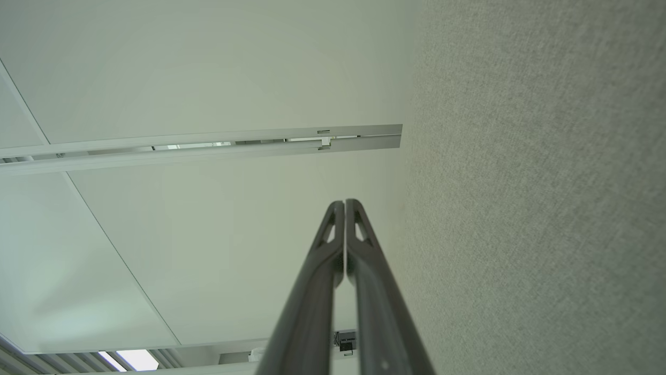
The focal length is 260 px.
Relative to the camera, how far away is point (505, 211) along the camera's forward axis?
180 mm

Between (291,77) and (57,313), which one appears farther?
(57,313)

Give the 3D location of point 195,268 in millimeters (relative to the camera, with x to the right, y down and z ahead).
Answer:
(-532, 313, 1017)

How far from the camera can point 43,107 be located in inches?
26.31

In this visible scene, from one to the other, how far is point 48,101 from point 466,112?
3.227 feet

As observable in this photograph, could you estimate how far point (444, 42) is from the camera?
256 mm

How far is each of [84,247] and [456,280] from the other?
1218mm

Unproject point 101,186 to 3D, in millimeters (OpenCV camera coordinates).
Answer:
(-721, -4, 806)

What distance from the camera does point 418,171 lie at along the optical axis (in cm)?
33.3

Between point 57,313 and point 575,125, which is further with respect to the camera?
point 57,313

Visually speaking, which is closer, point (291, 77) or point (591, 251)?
point (591, 251)

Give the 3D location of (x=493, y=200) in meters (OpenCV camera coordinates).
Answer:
(0.118, 0.010, 0.191)

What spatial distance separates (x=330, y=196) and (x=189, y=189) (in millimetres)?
446

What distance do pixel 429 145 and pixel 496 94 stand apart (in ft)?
0.381

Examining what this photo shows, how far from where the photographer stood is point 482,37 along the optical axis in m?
0.193

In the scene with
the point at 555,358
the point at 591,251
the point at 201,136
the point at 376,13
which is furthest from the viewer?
the point at 201,136

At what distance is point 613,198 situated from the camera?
0.366 feet

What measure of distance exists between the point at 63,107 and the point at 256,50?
0.549 m

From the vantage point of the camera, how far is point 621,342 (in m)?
0.111

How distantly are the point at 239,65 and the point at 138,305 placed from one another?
1.109 meters

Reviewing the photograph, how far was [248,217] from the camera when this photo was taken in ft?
2.962

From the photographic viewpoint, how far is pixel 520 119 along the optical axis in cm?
16.1

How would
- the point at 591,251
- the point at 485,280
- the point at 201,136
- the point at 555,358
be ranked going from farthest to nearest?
the point at 201,136 → the point at 485,280 → the point at 555,358 → the point at 591,251
